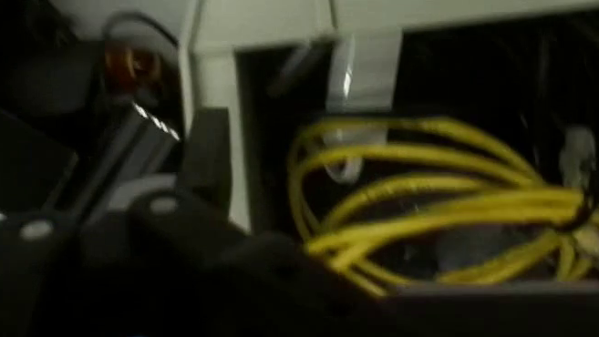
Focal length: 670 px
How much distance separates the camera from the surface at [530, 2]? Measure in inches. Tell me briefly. The surface at [530, 2] is at a depth of 9.3 in.
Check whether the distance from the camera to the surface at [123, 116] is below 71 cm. Yes.
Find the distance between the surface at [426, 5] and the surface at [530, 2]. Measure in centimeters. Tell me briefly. The real-world distance between the surface at [426, 5] and the surface at [530, 2] is approximately 3.7 cm.
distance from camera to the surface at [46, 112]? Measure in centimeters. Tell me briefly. The z-distance from the camera to the surface at [46, 112] is 31.4 cm.
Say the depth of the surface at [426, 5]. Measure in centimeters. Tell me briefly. Measured from the camera, the surface at [426, 5] is 23.9 cm away.
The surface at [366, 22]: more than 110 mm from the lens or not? Yes.
